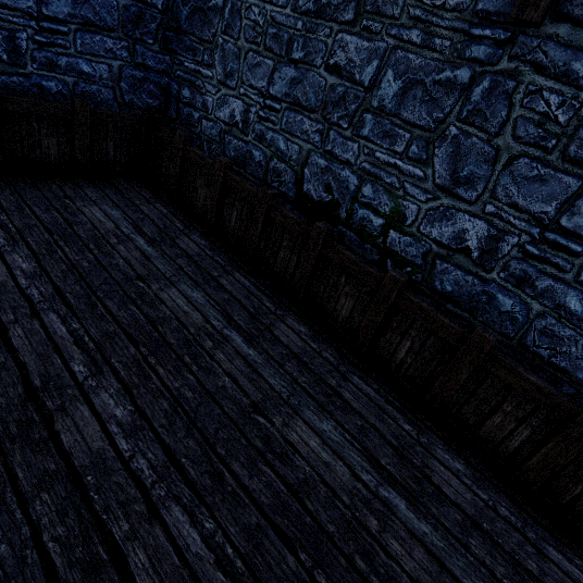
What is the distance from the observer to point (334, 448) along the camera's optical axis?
2.81 meters

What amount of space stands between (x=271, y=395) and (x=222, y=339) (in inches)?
30.4

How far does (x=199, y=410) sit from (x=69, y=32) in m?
4.95

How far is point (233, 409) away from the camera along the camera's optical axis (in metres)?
2.86

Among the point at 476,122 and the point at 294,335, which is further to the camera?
the point at 294,335

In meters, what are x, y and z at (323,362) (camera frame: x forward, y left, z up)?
(3.62, -0.34, -0.74)

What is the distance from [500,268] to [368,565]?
8.23ft

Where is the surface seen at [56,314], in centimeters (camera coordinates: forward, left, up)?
(315, 203, -20)

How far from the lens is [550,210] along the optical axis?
266cm

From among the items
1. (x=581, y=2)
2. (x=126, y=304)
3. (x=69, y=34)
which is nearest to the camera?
(x=581, y=2)

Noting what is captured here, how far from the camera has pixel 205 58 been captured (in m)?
5.01

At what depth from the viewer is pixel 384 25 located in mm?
3226

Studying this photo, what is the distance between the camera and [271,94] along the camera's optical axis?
4330mm

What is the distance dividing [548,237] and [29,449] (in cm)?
396

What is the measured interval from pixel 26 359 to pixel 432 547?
3.23 meters

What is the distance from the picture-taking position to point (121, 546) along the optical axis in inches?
77.0

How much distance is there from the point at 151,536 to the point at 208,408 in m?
0.91

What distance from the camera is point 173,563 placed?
6.40 ft

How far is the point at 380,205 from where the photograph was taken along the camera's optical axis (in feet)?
12.0

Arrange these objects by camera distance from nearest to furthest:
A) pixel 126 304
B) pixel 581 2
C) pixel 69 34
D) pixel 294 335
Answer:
pixel 581 2 → pixel 126 304 → pixel 294 335 → pixel 69 34

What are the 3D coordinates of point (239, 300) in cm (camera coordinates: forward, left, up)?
(409, 59, -11)

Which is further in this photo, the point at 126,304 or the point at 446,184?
the point at 126,304
